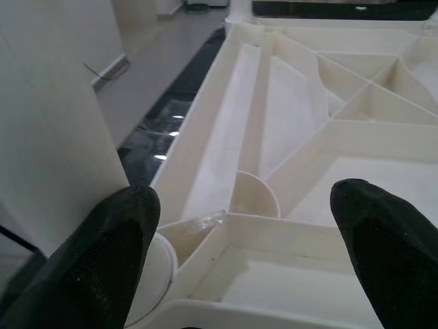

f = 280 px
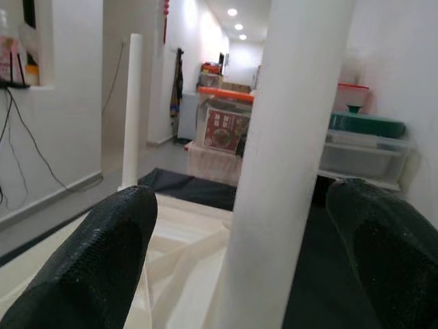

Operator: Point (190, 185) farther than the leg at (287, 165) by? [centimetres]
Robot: 80.7
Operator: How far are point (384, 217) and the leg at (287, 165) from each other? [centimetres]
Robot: 3.8
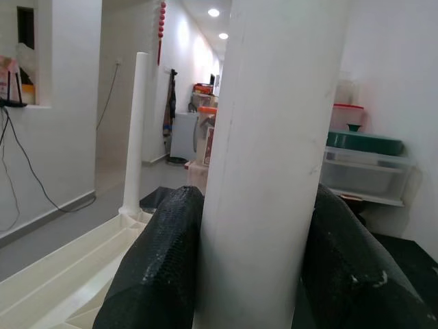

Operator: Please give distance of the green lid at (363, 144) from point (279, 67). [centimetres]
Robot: 97.7
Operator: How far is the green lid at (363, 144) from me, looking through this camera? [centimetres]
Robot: 92.7
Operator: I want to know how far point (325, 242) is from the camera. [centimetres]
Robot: 6.7
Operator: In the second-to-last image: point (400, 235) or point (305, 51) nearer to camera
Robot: point (400, 235)
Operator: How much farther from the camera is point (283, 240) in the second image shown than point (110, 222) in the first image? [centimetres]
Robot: 3.4
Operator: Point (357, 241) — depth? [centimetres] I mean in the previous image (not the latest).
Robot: 8.1
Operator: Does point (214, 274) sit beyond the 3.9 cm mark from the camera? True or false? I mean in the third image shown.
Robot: True.
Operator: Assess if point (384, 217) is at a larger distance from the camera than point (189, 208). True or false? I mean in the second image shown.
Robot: False.
